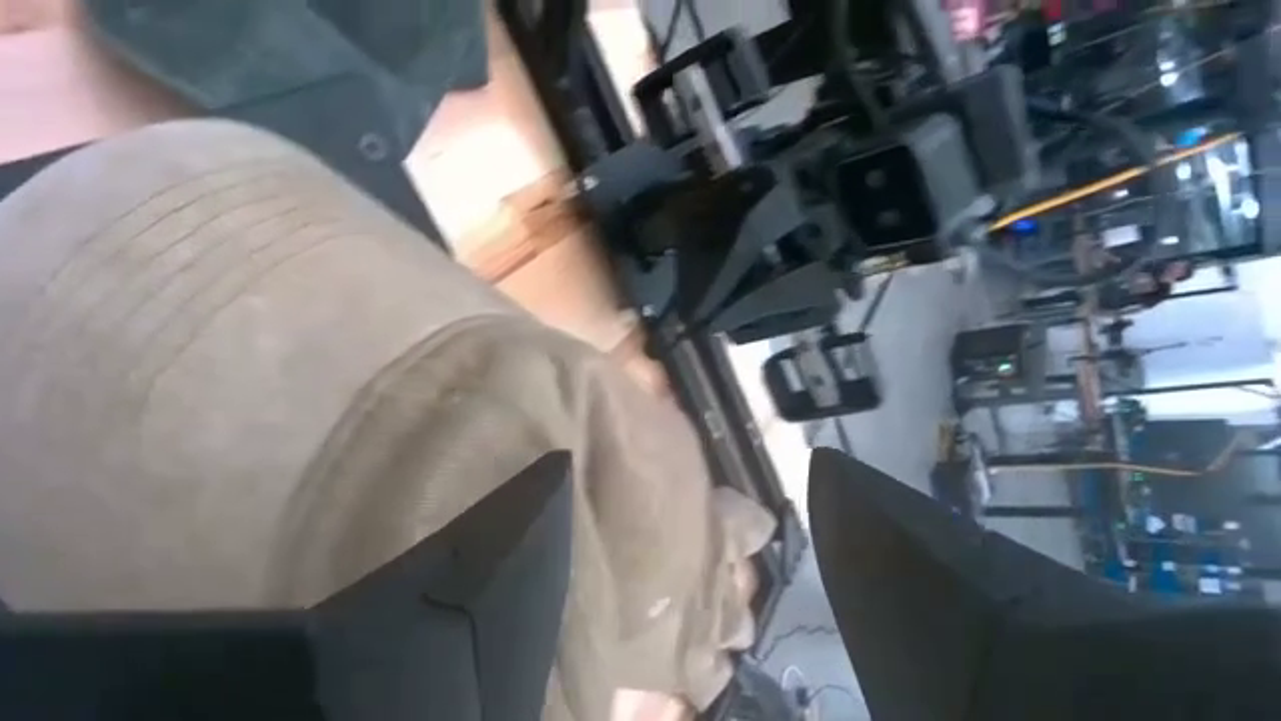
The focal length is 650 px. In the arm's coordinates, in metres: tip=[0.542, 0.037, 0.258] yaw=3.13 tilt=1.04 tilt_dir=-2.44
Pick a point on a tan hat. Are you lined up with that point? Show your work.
Tan hat: pixel (283, 389)
Where the gripper would land if it went straight down: (167, 500)
Gap right in the image ≈ -0.035 m, after correcting for the viewing angle (in raw pixels, the point is right of the landing spot)
Gap up in the image ≈ 0.019 m
Image right, in the arm's axes = (cos(yaw), sin(yaw)) = (cos(3.13), sin(3.13)) = (-1.000, 0.012)
Image up, in the arm's axes = (-sin(yaw), cos(yaw)) = (-0.012, -1.000)
Move = gap right × image right + gap up × image up = -0.035 × (-1.000, 0.012) + 0.019 × (-0.012, -1.000) = (0.035, -0.019) m
Goal = tip + move = (0.542, 0.037) + (0.035, -0.019) = (0.577, 0.018) m
Distance to move = √(0.035² + (-0.019)²) = 0.040 m
Lined up (within 0.02 m)? 0.040 ≥ 0.02, so no
